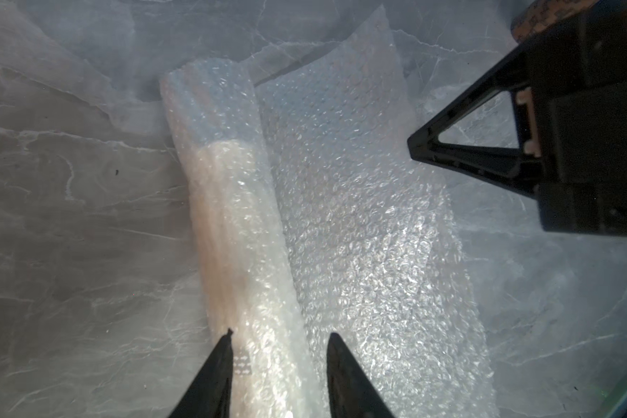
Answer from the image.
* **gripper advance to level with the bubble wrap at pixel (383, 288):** 10.6cm
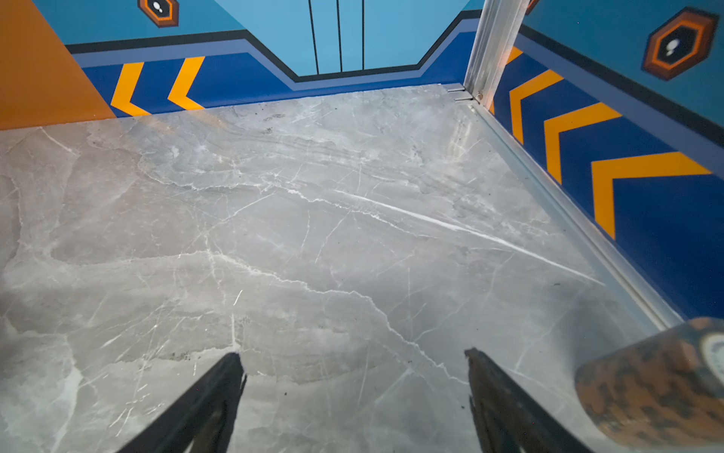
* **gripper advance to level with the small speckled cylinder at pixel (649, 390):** 0.9cm
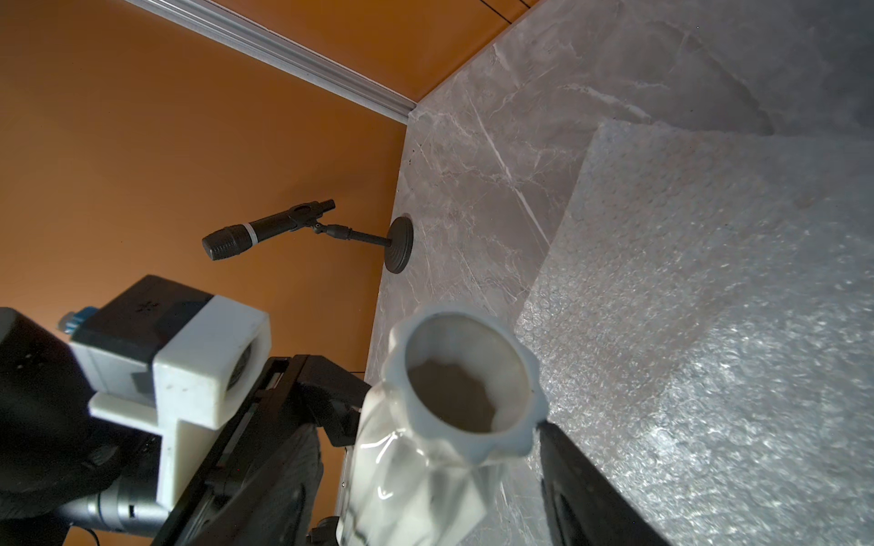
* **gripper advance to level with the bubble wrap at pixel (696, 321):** 11.1cm
